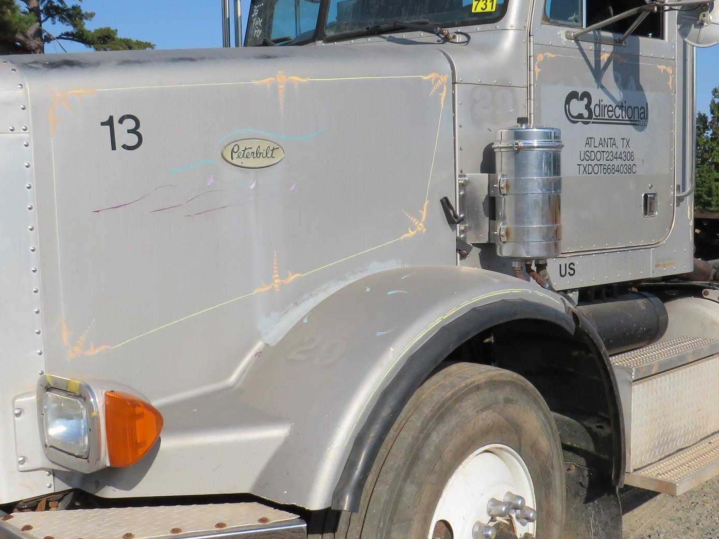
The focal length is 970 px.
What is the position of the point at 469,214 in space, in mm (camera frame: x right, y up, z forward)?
(408, 201, 3547)

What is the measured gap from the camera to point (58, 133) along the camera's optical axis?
2.51 metres

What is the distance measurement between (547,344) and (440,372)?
2.49 feet

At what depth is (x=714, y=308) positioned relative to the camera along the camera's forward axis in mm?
4920

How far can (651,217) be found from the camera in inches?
175

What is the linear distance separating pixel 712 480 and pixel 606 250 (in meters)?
1.89

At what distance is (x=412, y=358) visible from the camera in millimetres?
2719

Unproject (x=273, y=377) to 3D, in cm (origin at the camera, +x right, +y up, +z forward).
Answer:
(-24, -30, 274)

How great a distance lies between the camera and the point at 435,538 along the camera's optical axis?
2.96 metres

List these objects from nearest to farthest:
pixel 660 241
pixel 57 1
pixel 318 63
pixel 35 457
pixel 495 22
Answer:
pixel 35 457 → pixel 318 63 → pixel 495 22 → pixel 660 241 → pixel 57 1

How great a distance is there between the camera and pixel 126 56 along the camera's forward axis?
2.77 metres

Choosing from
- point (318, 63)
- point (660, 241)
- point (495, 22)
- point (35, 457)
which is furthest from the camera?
point (660, 241)

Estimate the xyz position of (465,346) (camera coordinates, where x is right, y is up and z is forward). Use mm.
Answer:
(390, -280, 3531)

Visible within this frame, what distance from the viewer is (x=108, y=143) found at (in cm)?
260

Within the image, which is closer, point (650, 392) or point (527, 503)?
point (527, 503)

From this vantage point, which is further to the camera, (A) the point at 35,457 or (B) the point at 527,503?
(B) the point at 527,503

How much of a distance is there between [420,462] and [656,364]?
167 cm

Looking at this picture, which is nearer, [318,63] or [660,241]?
[318,63]

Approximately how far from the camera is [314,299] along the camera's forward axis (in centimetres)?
301

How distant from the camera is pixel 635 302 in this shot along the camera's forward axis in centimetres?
445

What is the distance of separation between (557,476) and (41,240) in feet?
6.14

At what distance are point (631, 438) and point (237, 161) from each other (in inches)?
78.3

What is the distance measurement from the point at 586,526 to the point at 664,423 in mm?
705
